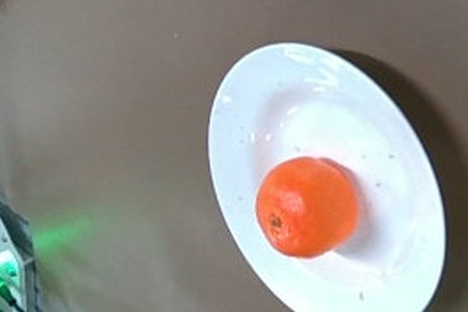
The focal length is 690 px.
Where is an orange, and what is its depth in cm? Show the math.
Pixel: (305, 200)
Opposite edges: (262, 227), (352, 183)
Size in the image = √((352 - 262)² + (227 - 183)²) = 100 px
Real size ≈ 7.1 cm
Distance = focal length × real size / size in the image = 690 × 7.1 / 100 = 49.0 cm
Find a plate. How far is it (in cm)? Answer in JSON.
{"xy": [289, 102], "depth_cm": 52.0}
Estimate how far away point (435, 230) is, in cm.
43.9
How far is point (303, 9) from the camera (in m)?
0.502
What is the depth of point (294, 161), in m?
0.503
